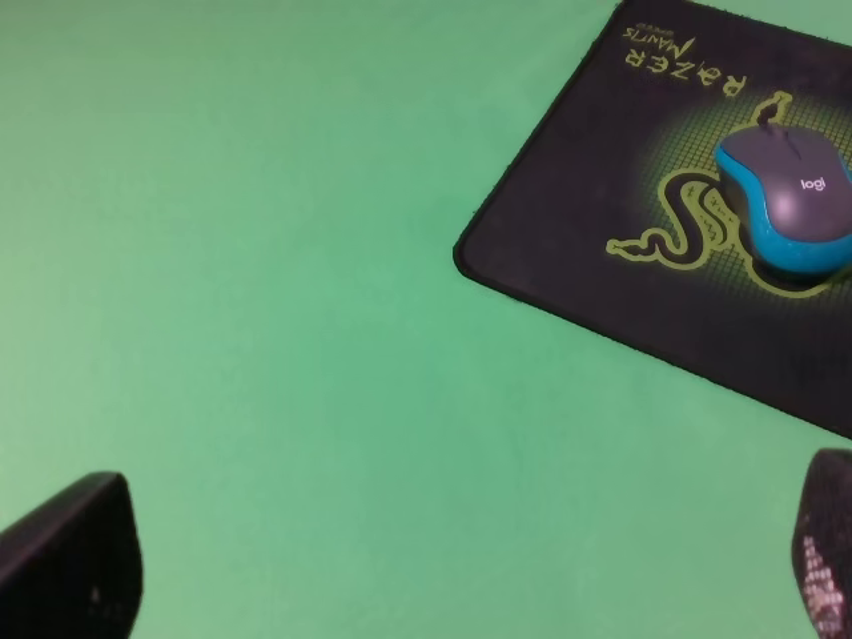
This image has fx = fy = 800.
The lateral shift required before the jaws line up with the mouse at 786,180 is 0.169 m to the right.
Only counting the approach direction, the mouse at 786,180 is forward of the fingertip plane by 0.287 m.
